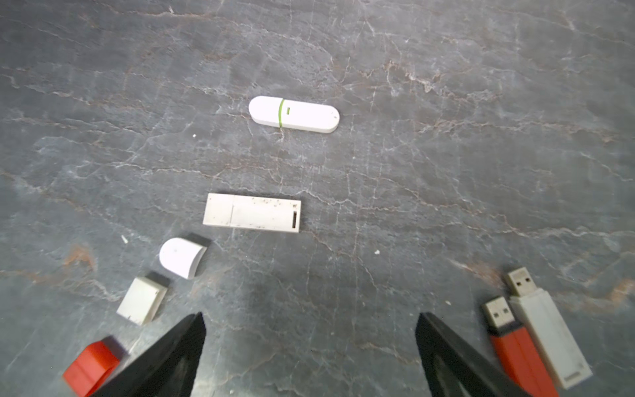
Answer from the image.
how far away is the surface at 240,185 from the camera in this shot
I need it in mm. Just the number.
142
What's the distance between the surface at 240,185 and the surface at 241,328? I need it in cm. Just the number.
7.7
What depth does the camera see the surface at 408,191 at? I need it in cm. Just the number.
14.3
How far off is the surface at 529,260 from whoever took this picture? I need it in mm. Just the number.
133
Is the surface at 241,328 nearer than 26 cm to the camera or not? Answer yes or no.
Yes
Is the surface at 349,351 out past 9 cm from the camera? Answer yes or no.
Yes
